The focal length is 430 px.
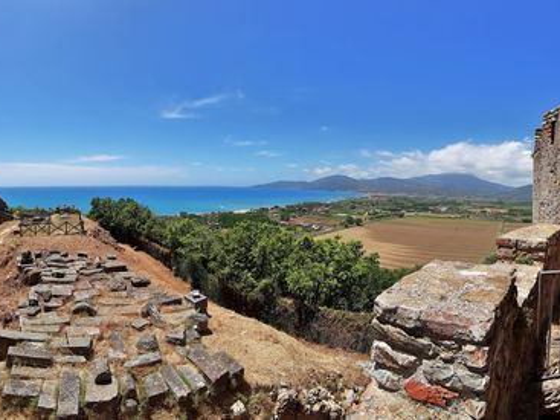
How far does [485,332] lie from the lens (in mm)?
3466

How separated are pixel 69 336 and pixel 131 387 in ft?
7.11

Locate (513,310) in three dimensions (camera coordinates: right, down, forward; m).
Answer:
(2.25, 0.99, 4.65)

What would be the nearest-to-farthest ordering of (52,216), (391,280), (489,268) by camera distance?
(489,268)
(391,280)
(52,216)

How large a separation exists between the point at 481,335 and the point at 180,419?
468 centimetres

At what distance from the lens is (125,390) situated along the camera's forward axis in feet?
20.7

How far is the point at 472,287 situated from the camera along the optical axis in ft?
13.6

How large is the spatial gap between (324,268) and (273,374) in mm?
11918

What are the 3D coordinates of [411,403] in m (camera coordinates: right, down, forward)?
(1.00, 1.52, 3.57)

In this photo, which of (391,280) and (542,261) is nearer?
(542,261)

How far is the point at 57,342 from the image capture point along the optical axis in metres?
7.33

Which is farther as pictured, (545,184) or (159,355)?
(545,184)

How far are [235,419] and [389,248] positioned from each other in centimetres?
5469

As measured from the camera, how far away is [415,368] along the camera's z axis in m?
3.69

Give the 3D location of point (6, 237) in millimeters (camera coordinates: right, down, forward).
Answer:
(-14224, 1444, 20569)

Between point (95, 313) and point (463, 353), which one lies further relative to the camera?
point (95, 313)

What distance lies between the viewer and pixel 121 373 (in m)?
6.81

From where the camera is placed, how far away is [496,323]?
3.71 m

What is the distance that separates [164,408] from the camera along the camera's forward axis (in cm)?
641

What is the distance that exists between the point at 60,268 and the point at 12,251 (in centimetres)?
408

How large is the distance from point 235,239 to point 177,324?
12.6 m

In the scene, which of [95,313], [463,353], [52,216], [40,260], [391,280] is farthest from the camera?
[52,216]

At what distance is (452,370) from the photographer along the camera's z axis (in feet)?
11.5
